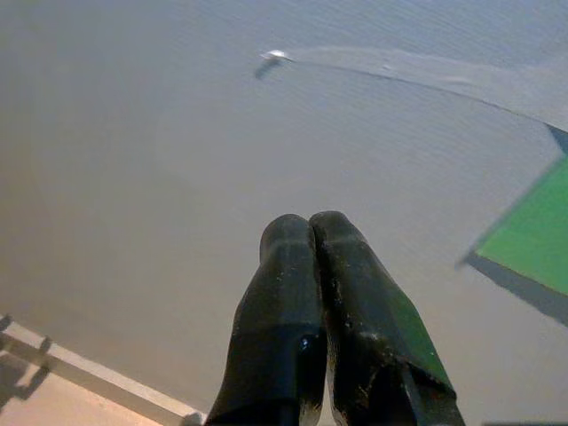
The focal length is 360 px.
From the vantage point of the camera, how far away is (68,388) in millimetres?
728

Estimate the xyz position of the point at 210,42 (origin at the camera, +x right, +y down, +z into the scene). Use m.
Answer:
(-0.051, -0.116, 0.250)

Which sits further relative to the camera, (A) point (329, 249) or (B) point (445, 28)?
(B) point (445, 28)

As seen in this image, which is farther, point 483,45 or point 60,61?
point 60,61

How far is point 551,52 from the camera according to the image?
0.19 meters

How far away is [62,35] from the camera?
286 millimetres

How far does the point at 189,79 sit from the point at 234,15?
0.06 m

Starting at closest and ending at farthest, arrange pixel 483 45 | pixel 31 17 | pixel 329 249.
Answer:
1. pixel 329 249
2. pixel 483 45
3. pixel 31 17

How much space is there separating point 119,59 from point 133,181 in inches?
4.59

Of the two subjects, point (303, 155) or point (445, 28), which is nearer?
point (445, 28)

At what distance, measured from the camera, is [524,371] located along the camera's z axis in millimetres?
323

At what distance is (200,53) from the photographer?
25.8cm

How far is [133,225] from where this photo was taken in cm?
39.1

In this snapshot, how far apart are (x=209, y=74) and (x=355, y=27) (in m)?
0.11

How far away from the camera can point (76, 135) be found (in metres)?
0.34

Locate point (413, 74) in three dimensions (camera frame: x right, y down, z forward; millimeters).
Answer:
(79, -83, 220)

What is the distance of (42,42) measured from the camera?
11.68 inches

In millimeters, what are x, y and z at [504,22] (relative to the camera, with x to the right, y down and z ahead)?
(117, -99, 190)

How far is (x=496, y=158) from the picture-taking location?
228 millimetres

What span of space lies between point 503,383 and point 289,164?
0.29m

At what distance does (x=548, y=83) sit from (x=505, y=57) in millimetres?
28

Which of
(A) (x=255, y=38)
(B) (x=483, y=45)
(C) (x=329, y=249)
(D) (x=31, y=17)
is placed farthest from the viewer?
(D) (x=31, y=17)
